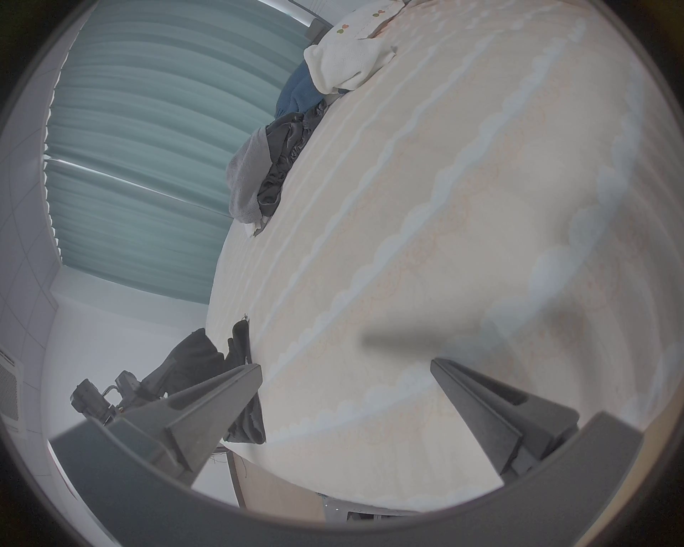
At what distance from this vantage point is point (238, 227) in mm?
861

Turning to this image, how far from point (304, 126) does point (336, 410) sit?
1.612 feet

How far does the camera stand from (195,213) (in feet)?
4.670

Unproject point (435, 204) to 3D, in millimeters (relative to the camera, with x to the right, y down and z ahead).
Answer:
(59, -43, 104)

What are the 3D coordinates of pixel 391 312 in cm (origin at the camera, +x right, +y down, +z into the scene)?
(3.1, 2.4, 11.2)

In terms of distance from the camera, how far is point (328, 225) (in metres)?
0.191

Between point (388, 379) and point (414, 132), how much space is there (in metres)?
0.189

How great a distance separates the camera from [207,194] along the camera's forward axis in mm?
1343

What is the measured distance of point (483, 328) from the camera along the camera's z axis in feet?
0.232

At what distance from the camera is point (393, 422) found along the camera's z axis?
3.50 inches

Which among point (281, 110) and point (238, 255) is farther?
point (238, 255)

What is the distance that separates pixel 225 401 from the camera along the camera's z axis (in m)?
0.058

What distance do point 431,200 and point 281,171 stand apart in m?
0.387

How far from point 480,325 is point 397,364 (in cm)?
5.1

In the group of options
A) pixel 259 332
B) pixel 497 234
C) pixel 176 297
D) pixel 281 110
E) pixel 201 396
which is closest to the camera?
pixel 201 396

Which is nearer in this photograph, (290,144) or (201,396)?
(201,396)

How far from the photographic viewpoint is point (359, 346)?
0.124 meters

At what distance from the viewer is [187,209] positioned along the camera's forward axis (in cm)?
136.2

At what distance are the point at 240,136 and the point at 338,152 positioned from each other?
147.8cm

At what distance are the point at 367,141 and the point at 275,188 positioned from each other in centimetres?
26.6

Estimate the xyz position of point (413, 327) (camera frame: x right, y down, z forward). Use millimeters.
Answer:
(41, 30, 99)

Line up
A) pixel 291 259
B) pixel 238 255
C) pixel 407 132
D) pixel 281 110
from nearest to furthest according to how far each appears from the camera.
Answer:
pixel 407 132
pixel 291 259
pixel 281 110
pixel 238 255
